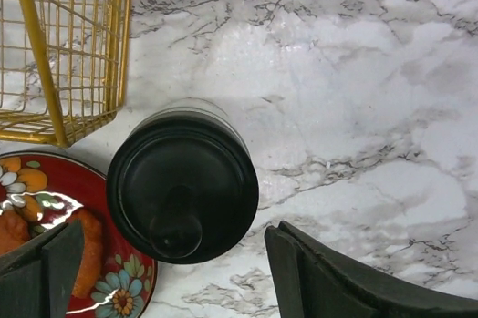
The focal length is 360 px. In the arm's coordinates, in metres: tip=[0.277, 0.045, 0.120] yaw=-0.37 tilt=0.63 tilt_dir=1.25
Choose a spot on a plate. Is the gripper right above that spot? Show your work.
Plate: at (42, 185)
Going straight down, the gripper lands at: (188, 174)
Error right in the image ≈ -0.101 m
Error up in the image ≈ -0.004 m
Image right, in the arm's axes = (cos(yaw), sin(yaw)) = (cos(-0.37), sin(-0.37)) = (0.932, -0.362)
Image up, in the arm's axes = (-sin(yaw), cos(yaw)) = (0.362, 0.932)
Move = error right × image right + error up × image up = -0.101 × (0.932, -0.362) + (-0.004) × (0.362, 0.932) = (-0.096, 0.033) m
New position = tip + move = (0.277, 0.045) + (-0.096, 0.033) = (0.181, 0.078) m
Length of the move = √((-0.096)² + 0.033²) = 0.102 m
Lined up (within 0.02 m)? 0.102 ≥ 0.02, so no
